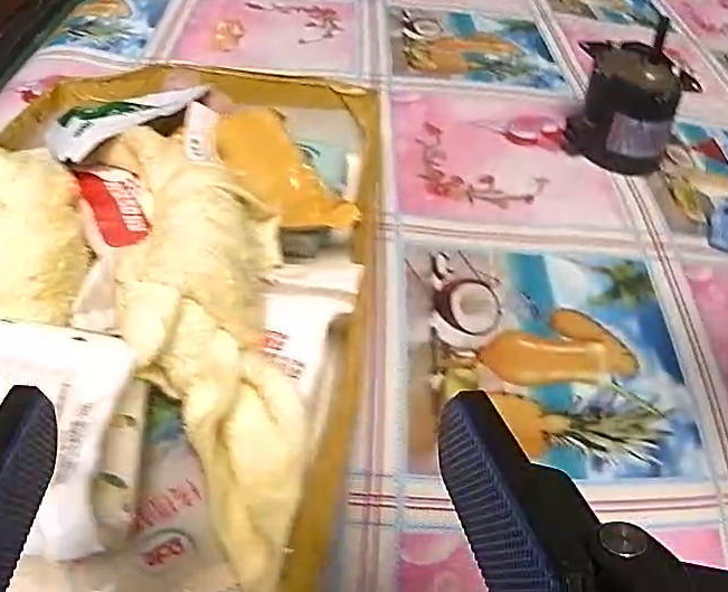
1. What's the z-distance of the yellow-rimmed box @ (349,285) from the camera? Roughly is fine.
0.24 m
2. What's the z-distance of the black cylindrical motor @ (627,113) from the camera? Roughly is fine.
0.37 m
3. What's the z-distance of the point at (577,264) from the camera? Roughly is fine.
0.33 m
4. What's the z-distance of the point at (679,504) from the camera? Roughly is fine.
0.24 m
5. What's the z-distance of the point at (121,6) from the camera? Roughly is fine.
0.48 m
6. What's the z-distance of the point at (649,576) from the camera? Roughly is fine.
0.07 m
